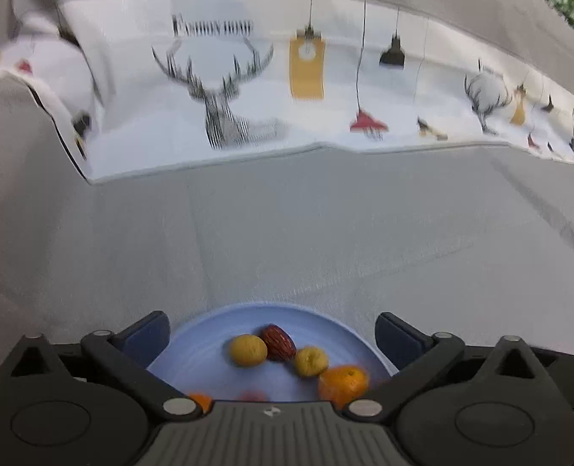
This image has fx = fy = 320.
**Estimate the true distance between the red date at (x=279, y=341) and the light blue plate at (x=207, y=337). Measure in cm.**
About 5.6 cm, straight-line.

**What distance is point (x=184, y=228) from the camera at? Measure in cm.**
Point (x=184, y=228) sits about 31.5 cm away.

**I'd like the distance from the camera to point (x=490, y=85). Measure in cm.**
The depth is 57.3 cm.

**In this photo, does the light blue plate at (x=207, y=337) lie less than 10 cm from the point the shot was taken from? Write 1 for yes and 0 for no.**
0

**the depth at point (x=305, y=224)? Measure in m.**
Its depth is about 0.343 m.

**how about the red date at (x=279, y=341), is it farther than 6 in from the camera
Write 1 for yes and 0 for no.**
1

